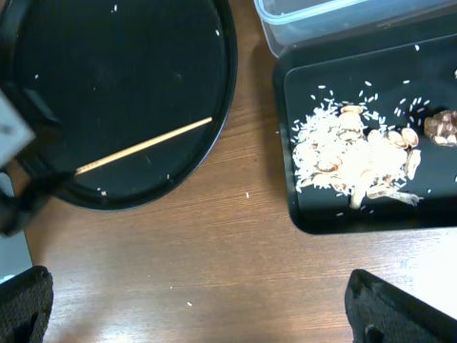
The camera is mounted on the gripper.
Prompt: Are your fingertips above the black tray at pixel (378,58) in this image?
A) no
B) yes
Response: A

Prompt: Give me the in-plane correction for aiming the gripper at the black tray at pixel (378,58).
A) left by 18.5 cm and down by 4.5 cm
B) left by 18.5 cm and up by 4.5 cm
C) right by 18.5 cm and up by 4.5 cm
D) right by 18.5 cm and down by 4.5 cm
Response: C

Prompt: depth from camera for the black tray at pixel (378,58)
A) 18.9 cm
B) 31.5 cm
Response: B

